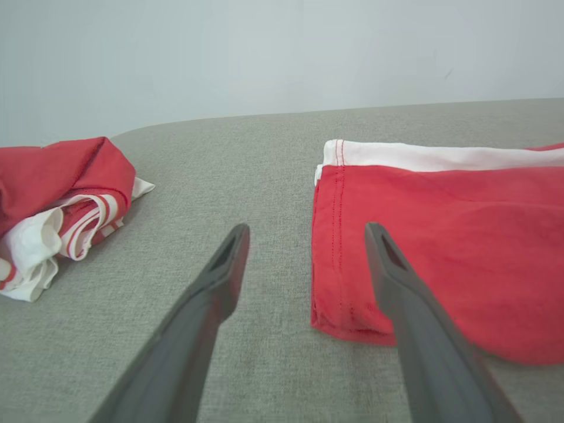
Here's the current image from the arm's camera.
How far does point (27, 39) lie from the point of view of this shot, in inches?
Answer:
About 22.6 inches
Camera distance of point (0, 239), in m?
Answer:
About 0.215 metres
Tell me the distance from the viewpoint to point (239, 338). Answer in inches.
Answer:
About 6.3 inches
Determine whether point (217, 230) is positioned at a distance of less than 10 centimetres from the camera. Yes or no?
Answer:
No
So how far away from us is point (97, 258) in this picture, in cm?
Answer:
About 22.3 centimetres
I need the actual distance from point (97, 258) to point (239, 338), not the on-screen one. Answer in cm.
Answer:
About 13.7 centimetres
